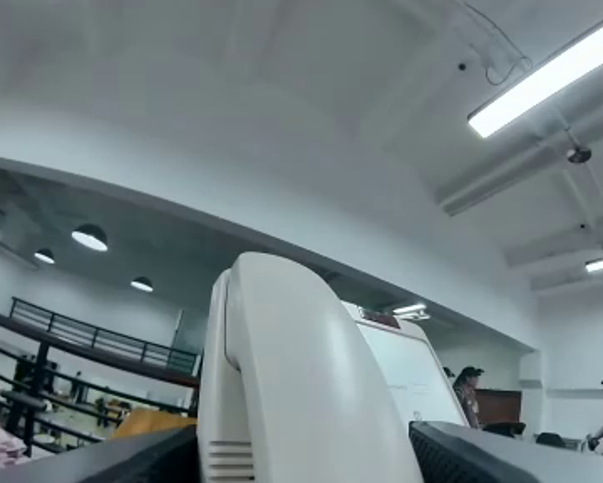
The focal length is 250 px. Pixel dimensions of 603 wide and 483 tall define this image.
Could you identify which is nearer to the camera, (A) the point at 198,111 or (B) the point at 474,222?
(A) the point at 198,111

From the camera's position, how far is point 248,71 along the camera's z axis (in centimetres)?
240.2

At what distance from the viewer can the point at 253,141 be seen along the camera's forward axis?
7.556 feet

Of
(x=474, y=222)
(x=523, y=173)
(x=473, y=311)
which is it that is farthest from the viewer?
(x=474, y=222)

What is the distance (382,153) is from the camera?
286.3 centimetres

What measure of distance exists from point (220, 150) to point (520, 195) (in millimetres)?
3418

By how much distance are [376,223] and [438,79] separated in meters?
1.470

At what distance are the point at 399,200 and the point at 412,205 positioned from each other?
0.662ft

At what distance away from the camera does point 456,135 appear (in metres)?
2.397

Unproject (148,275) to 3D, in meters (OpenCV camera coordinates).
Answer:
(-4.234, 0.796, 6.364)

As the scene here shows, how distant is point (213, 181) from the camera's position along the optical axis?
1.991 meters

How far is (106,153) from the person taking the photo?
1765 mm

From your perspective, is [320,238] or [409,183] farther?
[409,183]

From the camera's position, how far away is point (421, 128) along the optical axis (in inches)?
97.21

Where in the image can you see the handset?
(309, 376)

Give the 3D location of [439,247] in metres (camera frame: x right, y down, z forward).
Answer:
(1.599, 0.018, 2.743)

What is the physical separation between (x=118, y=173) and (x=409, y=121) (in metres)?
2.652

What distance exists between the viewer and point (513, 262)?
3.287 m
